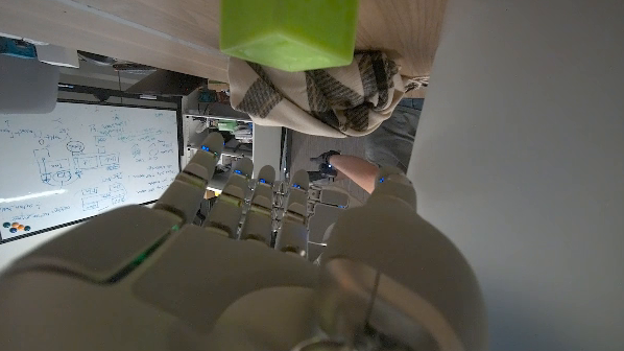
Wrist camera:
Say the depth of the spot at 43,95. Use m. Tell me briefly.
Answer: 0.969 m or so.
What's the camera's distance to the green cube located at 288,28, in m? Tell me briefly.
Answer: Maybe 0.101 m.
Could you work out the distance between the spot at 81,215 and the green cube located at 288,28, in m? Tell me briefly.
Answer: Around 1.934 m, point to point.
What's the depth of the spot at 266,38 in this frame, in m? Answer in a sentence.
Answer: I'd estimate 0.105 m.
